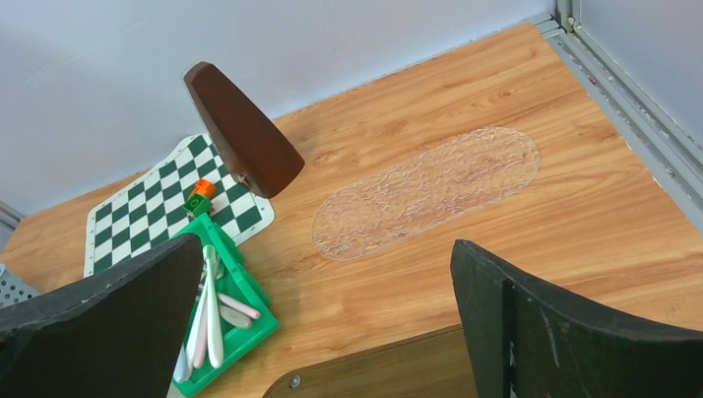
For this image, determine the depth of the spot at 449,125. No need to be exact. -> Around 23 inches
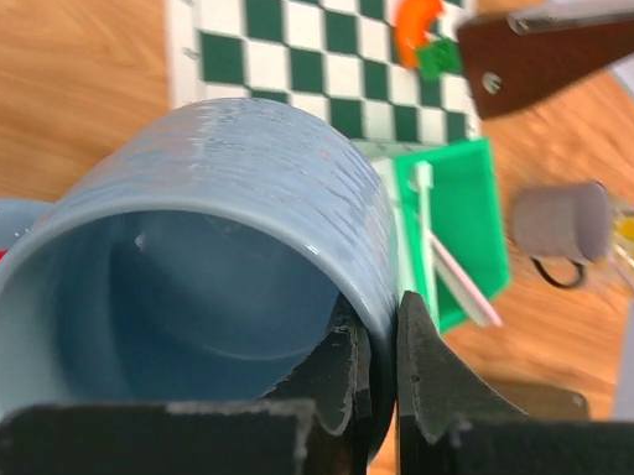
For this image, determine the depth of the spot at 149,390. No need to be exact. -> Around 7 inches
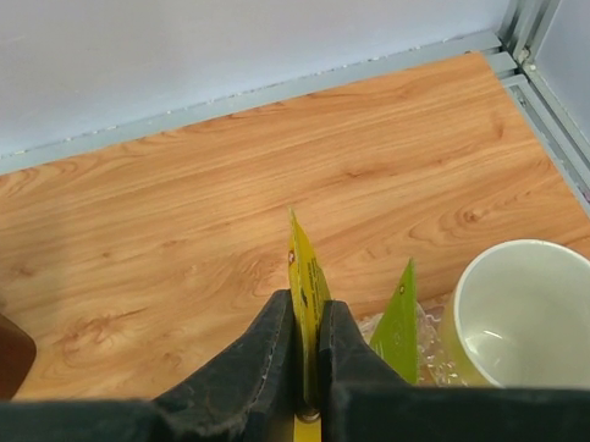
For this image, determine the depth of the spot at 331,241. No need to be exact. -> Around 15 inches
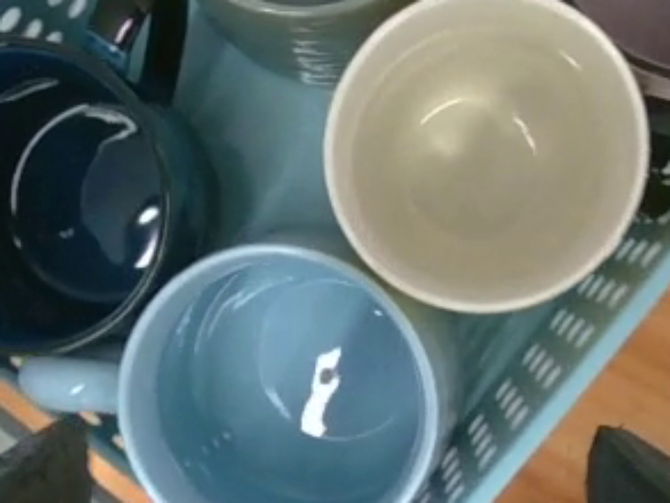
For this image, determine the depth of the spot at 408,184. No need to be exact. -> Around 11 inches
